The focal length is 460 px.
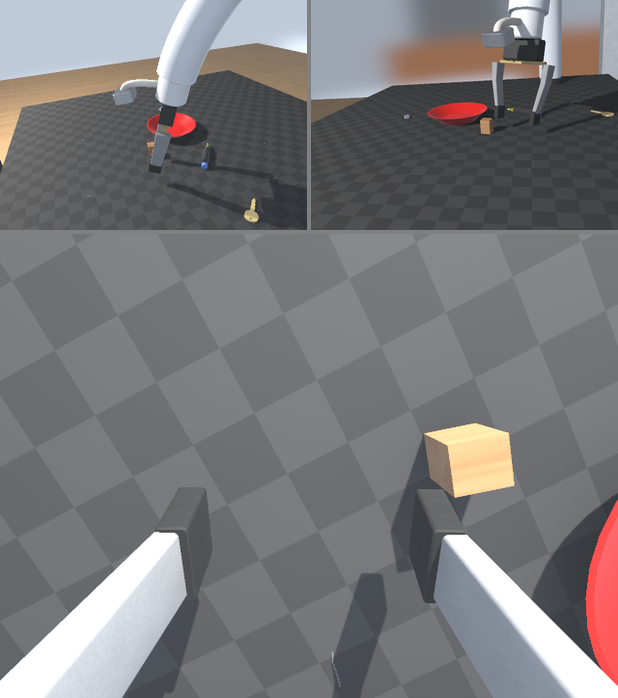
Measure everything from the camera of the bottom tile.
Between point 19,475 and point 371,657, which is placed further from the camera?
point 371,657

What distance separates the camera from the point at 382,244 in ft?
0.536

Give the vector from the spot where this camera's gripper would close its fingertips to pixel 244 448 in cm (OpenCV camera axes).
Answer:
(-2.5, -2.6, 2.1)

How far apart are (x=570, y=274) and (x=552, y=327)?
1.9 centimetres

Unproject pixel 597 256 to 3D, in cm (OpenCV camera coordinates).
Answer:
(10.5, -7.6, 16.7)

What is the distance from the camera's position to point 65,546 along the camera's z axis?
0.183 metres

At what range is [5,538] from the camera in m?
0.182

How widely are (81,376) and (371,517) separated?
0.123 meters

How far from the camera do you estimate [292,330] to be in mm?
169

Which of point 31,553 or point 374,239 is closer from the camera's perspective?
point 374,239

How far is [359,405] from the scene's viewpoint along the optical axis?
17.5 cm

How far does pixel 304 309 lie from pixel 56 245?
0.293 feet

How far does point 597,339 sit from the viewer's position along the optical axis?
0.566ft

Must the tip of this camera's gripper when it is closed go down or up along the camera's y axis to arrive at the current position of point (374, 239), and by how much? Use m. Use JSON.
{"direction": "up", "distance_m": 0.100}

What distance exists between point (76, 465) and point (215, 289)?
0.280ft

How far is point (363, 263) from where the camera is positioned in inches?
6.48

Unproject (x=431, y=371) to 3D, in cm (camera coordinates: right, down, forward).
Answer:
(4.6, -3.6, 17.3)

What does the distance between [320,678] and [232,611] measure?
4.9 centimetres

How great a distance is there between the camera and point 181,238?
161mm

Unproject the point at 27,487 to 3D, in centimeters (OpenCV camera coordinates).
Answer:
(-10.9, 0.8, 17.8)

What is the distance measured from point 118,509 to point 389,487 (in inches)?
4.25

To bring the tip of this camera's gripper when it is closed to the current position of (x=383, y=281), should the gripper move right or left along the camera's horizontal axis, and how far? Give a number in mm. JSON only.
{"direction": "right", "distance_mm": 26}

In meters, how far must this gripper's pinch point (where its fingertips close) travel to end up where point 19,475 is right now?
0.115

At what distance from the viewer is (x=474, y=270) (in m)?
0.166
